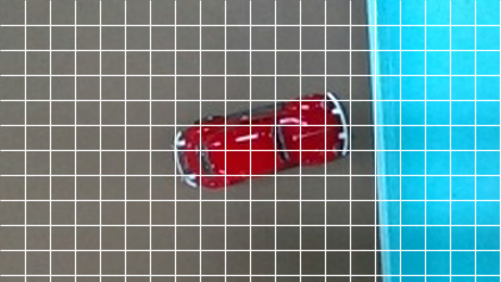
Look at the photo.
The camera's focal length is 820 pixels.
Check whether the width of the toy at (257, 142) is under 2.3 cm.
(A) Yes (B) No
B
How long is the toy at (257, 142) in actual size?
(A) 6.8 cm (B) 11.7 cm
B
